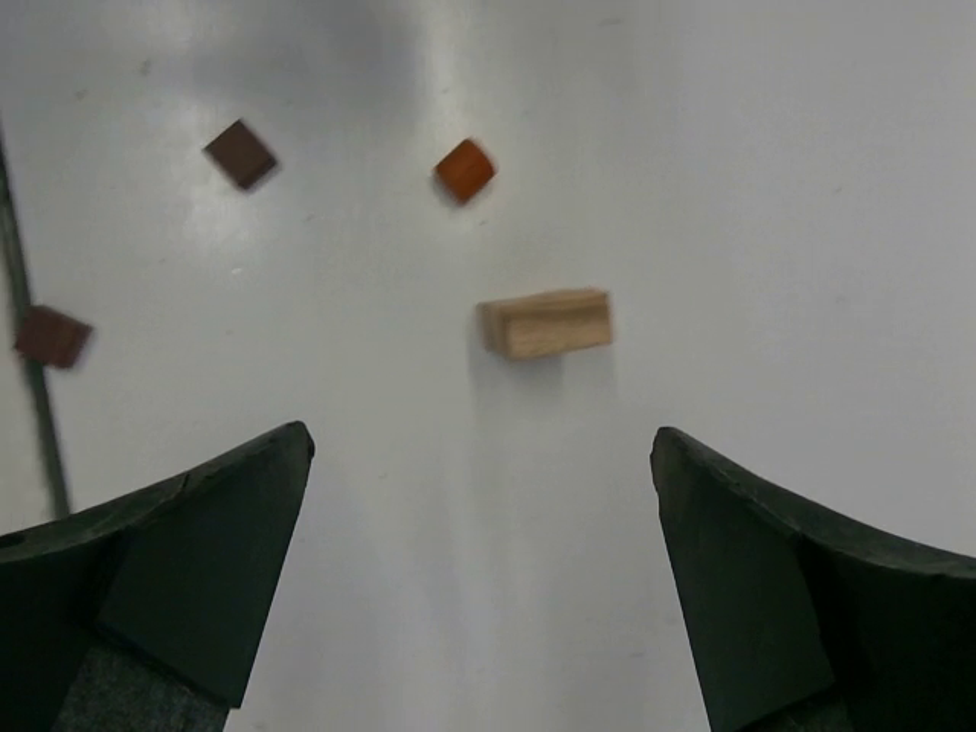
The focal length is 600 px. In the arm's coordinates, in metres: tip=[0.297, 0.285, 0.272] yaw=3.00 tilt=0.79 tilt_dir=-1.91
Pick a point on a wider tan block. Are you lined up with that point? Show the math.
Wider tan block: at (546, 324)
Where the gripper would land, going straight down: (422, 351)
Gap right in the picture ≈ 0.062 m
Gap up in the picture ≈ 0.021 m
Picture right, in the arm's axes = (cos(yaw), sin(yaw)) = (cos(3.00), sin(3.00)) = (-0.990, 0.141)
Picture up, in the arm's axes = (-sin(yaw), cos(yaw)) = (-0.141, -0.990)
Move = gap right * picture right + gap up * picture up = 0.062 * (-0.990, 0.141) + 0.021 * (-0.141, -0.990) = (-0.064, -0.012) m
New position = tip + move = (0.297, 0.285) + (-0.064, -0.012) = (0.233, 0.273) m
Length of the move = sqrt((-0.064)^2 + (-0.012)^2) = 0.065 m
Lined up (within 0.02 m)? 0.065 >= 0.02, so no
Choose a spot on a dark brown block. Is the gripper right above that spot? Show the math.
Dark brown block: at (238, 153)
Where the gripper would land, going straight down: (422, 351)
Gap right in the picture ≈ -0.111 m
Gap up in the picture ≈ 0.124 m
Picture right, in the arm's axes = (cos(yaw), sin(yaw)) = (cos(3.00), sin(3.00)) = (-0.990, 0.141)
Picture up, in the arm's axes = (-sin(yaw), cos(yaw)) = (-0.141, -0.990)
Move = gap right * picture right + gap up * picture up = -0.111 * (-0.990, 0.141) + 0.124 * (-0.141, -0.990) = (0.092, -0.138) m
New position = tip + move = (0.297, 0.285) + (0.092, -0.138) = (0.389, 0.147) m
Length of the move = sqrt(0.092^2 + (-0.138)^2) = 0.166 m
Lined up (within 0.02 m)? 0.166 >= 0.02, so no
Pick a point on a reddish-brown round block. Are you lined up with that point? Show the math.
Reddish-brown round block: at (465, 171)
Where the gripper would land, going straight down: (422, 351)
Gap right in the picture ≈ 0.026 m
Gap up in the picture ≈ 0.113 m
Picture right, in the arm's axes = (cos(yaw), sin(yaw)) = (cos(3.00), sin(3.00)) = (-0.990, 0.141)
Picture up, in the arm's axes = (-sin(yaw), cos(yaw)) = (-0.141, -0.990)
Move = gap right * picture right + gap up * picture up = 0.026 * (-0.990, 0.141) + 0.113 * (-0.141, -0.990) = (-0.042, -0.108) m
New position = tip + move = (0.297, 0.285) + (-0.042, -0.108) = (0.255, 0.177) m
Length of the move = sqrt((-0.042)^2 + (-0.108)^2) = 0.116 m
Lined up (within 0.02 m)? 0.116 >= 0.02, so no
